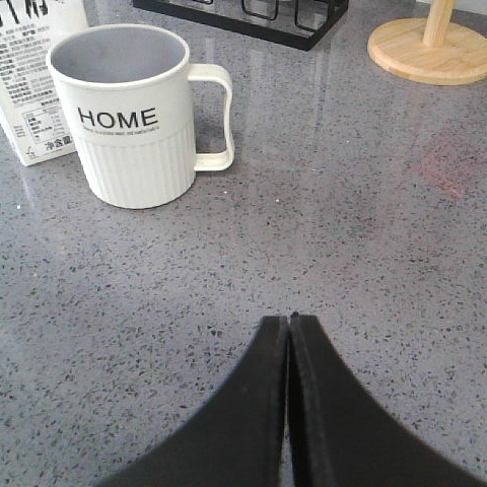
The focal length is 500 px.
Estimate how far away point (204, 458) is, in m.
0.061
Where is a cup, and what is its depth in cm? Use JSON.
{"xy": [134, 112], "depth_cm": 29.3}
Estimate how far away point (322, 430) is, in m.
0.069
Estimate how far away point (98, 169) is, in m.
0.326
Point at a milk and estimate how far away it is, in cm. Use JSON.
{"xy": [24, 71], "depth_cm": 32.5}
